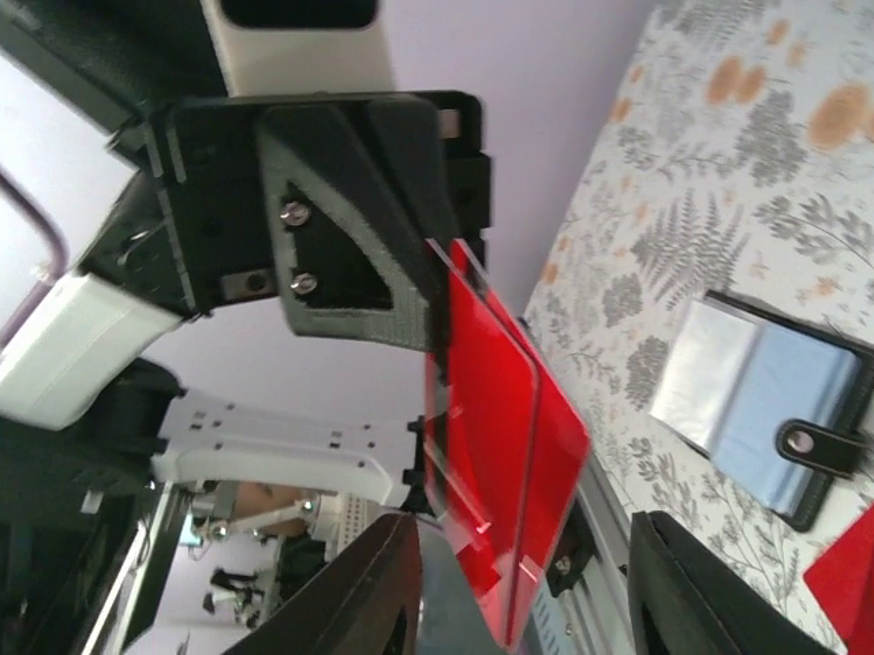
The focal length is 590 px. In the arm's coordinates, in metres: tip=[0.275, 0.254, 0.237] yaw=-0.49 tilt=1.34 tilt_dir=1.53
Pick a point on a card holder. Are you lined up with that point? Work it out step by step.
Card holder: at (821, 446)
Going straight down, the gripper lands: right of the picture
Offset right in the picture ≈ -0.087 m
Offset up in the picture ≈ 0.094 m
Picture right, in the arm's axes = (cos(yaw), sin(yaw)) = (cos(-0.49), sin(-0.49)) = (0.882, -0.471)
Picture up, in the arm's axes = (-sin(yaw), cos(yaw)) = (0.471, 0.882)
Move = offset right · picture right + offset up · picture up = -0.087 · (0.882, -0.471) + 0.094 · (0.471, 0.882) = (-0.032, 0.124) m
Goal = tip + move = (0.275, 0.254) + (-0.032, 0.124) = (0.243, 0.378) m
Length of the move = √((-0.032)² + 0.124²) = 0.128 m
Lined up (within 0.02 m)? 0.128 ≥ 0.02, so no
